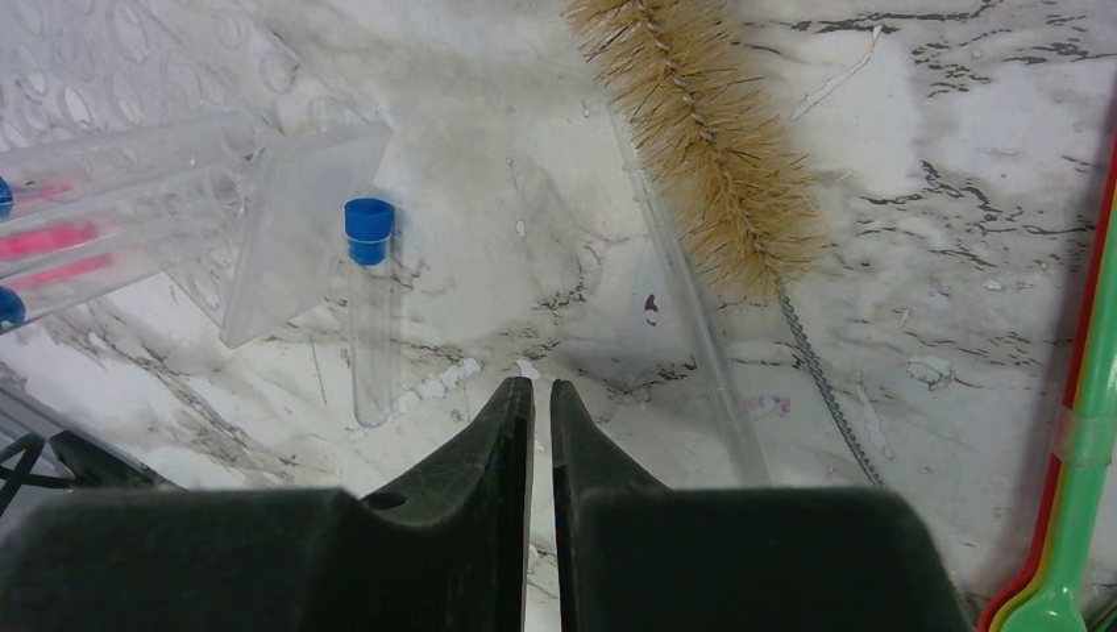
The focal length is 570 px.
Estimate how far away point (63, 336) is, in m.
0.32
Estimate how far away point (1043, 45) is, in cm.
9.0
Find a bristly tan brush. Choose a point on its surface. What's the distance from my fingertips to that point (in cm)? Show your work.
Where the fingertips would meet: pixel (541, 392), depth ≈ 14.9 cm
Bristly tan brush: pixel (688, 98), depth ≈ 11.1 cm
Forward = object depth − fingertip depth = 11.1 − 14.9 = -3.8 cm
Right of the fingertips ≈ 3.0 cm
Down from the fingertips ≈ -6.2 cm
Total distance = √(forward² + right² + down²) = √((-3.8)² + 3.0² + (-6.2)²) = 7.9 cm
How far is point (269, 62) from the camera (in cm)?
16.4
